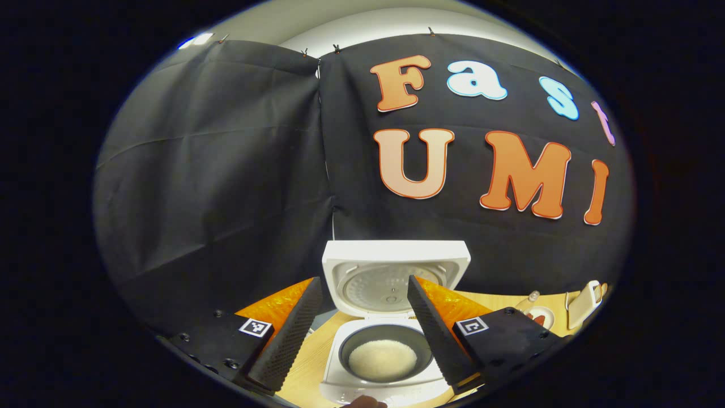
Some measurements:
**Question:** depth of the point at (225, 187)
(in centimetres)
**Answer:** 47.0 cm

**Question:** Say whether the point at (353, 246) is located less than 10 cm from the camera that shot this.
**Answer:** no

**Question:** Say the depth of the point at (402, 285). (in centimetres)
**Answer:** 28.7 cm

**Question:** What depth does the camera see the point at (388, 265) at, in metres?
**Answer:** 0.258 m

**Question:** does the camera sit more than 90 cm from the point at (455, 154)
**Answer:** no

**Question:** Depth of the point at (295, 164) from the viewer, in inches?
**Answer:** 29.4 in

